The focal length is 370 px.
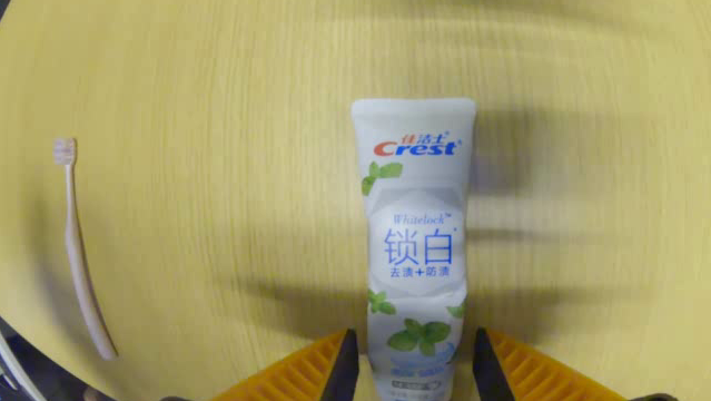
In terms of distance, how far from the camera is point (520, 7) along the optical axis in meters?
0.128

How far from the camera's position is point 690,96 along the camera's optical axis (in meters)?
0.110

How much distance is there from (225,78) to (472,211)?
5.30 inches

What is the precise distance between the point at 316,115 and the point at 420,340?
0.114 metres

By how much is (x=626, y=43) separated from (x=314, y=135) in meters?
0.151

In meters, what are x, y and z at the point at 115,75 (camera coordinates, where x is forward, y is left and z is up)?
(0.182, 0.155, 0.089)

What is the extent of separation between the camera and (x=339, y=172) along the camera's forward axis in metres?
0.154

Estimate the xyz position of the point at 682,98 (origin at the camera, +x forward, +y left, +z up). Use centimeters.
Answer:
(11.2, -14.7, 5.6)

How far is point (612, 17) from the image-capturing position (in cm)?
11.7

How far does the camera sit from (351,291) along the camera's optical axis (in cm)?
15.9

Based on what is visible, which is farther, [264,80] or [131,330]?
[131,330]

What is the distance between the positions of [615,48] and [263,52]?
0.532ft

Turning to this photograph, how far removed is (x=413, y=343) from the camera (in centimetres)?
13.3

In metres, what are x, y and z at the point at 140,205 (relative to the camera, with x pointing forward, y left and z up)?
(0.182, 0.122, -0.002)

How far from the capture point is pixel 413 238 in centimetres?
13.2

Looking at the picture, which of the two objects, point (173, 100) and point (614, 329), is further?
point (173, 100)

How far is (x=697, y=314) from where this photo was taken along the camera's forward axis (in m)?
0.116

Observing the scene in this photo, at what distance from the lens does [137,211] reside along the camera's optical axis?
0.601 ft

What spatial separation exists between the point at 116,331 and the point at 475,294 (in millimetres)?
241

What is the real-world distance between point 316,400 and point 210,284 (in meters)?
0.105
